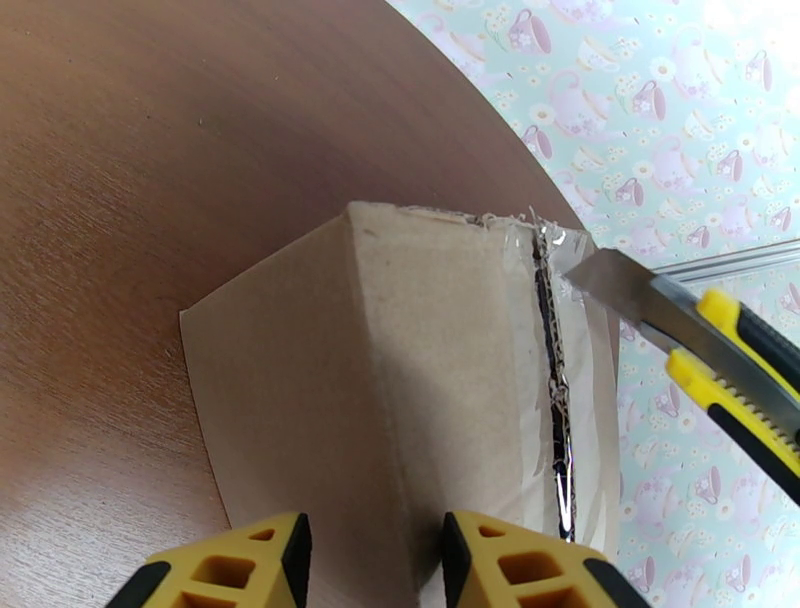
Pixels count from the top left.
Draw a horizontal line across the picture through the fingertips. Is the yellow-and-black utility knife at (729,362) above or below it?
above
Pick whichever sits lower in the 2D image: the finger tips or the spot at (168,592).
the spot at (168,592)
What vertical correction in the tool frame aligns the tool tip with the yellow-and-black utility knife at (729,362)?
up 3.7 centimeters
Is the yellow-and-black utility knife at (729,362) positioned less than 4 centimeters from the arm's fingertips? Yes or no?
no
